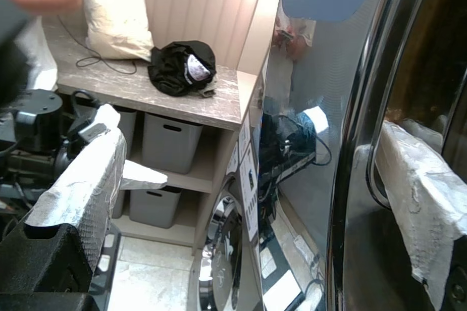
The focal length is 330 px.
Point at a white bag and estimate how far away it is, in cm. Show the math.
Pixel: (120, 37)
Endpoints: (87, 22), (147, 18)
Size in pixels = sqrt((147 - 87)^2 + (22 - 18)^2) = 60 px
Real size ≈ 23.5 cm
Distance = focal length * real size / size in pixels = 330 * 23.5 / 60 = 129.2 cm
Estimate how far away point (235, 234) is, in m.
0.994
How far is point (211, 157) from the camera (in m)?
1.734
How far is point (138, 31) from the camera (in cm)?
133.9
